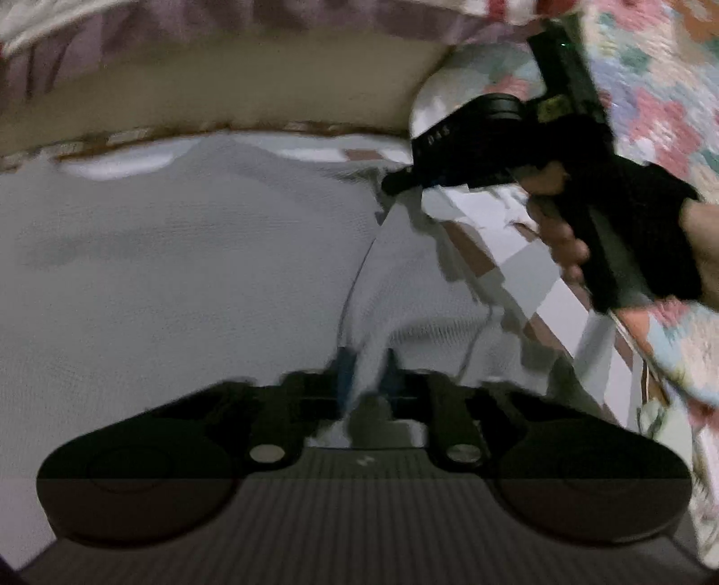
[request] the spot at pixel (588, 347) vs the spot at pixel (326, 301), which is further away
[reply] The spot at pixel (588, 347).
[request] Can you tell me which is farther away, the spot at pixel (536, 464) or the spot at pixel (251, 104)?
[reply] The spot at pixel (251, 104).
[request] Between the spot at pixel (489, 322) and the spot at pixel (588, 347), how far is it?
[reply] About 18.5 centimetres.
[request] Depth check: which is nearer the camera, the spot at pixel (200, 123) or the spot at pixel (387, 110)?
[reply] The spot at pixel (200, 123).
